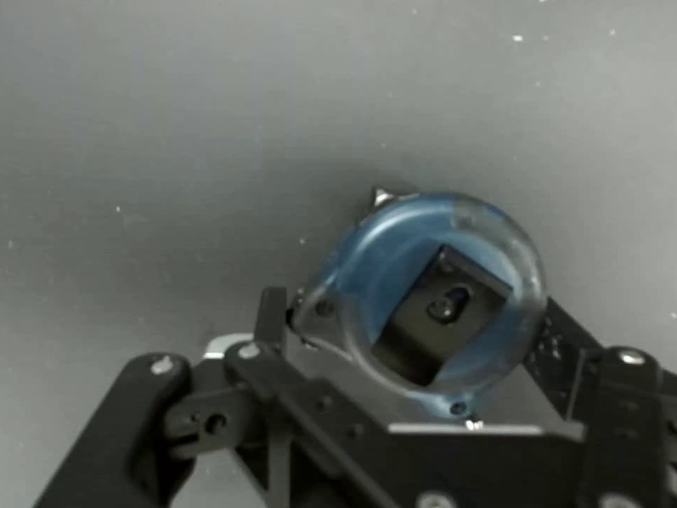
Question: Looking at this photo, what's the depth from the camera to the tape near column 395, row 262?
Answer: Close to 13.8 centimetres.

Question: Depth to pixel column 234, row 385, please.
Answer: Roughly 11.1 centimetres.

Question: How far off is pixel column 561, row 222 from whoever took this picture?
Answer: About 18.0 centimetres from the camera.

